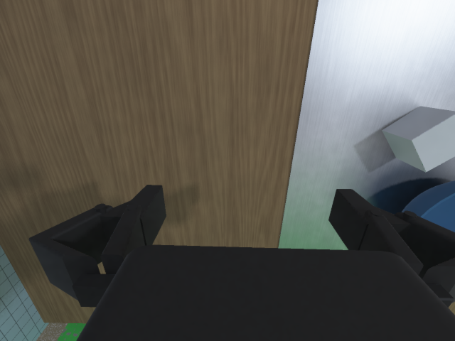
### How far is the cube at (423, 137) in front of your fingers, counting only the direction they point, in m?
0.088 m

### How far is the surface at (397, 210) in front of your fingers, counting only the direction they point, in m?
0.129 m

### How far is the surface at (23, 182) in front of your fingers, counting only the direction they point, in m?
0.126 m

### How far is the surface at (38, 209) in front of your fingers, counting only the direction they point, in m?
0.126 m

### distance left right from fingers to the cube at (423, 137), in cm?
Right 16.9 cm

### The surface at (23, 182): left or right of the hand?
Left

